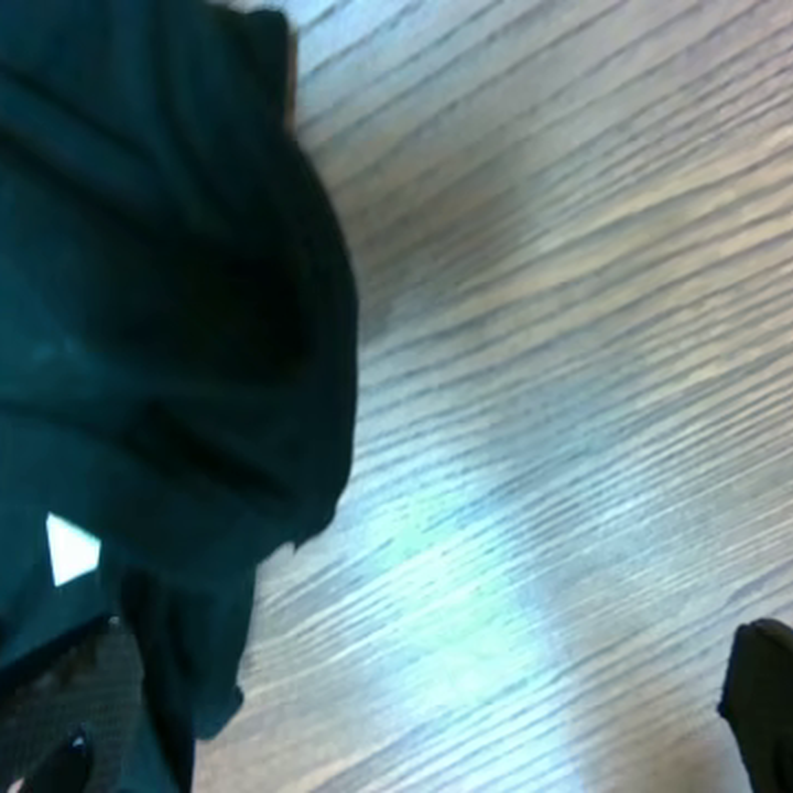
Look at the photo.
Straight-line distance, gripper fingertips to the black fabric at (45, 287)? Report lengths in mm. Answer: The gap is 178 mm.
